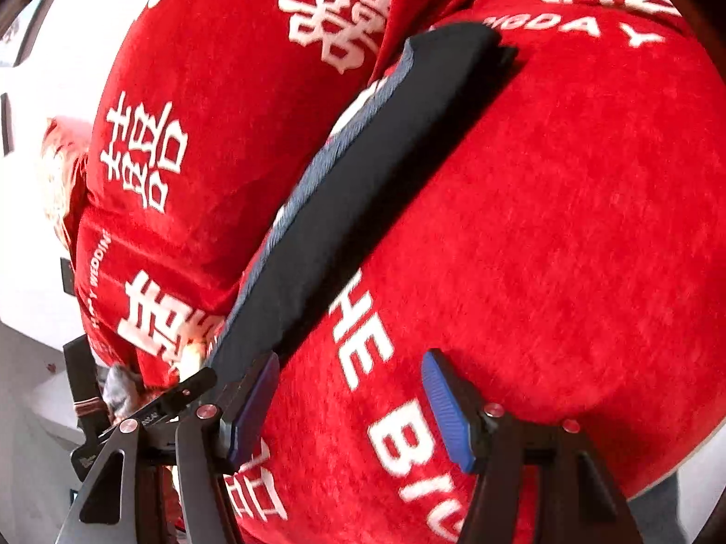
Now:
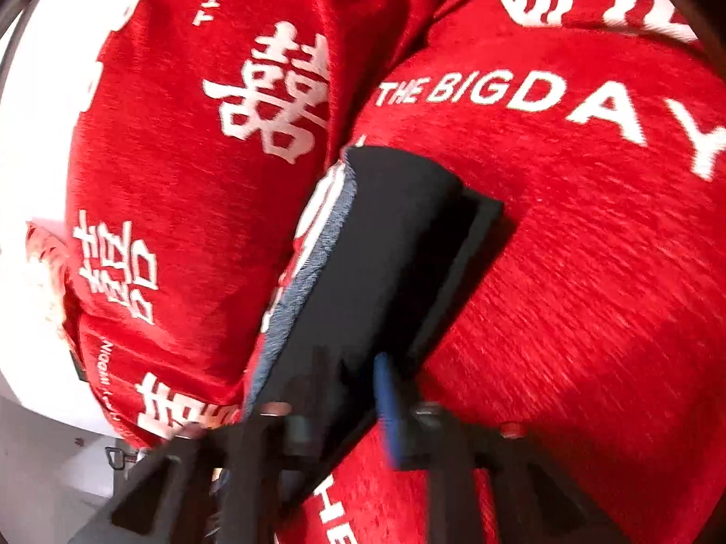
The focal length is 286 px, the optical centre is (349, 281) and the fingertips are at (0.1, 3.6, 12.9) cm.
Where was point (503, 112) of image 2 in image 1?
[522, 29]
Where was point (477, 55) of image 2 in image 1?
[509, 11]
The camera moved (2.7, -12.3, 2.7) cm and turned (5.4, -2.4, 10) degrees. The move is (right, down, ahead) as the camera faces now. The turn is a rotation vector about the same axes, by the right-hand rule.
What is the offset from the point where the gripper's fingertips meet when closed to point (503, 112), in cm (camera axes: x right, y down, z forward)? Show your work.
Match in image 1: (522, 29)
Lens distortion: too large to triangulate
Depth by eye ≈ 11.2 cm
Right of the camera ≈ 7.9 cm
Down from the camera ≈ -8.7 cm
Offset = (right, down, depth) − fingertips = (7.9, -8.7, 11.2) − (0.1, 3.6, 12.9) = (7.8, -12.3, -1.7) cm
Between the fingers? no
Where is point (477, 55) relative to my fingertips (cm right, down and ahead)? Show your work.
Match in image 1: (509, 11)
Lens distortion: too large to triangulate
Depth by eye ≈ 14.5 cm
Right of the camera ≈ 9.4 cm
Down from the camera ≈ -16.7 cm
Offset = (right, down, depth) − fingertips = (9.4, -16.7, 14.5) − (0.1, 3.6, 12.9) = (9.3, -20.3, 1.6) cm
Between the fingers? no
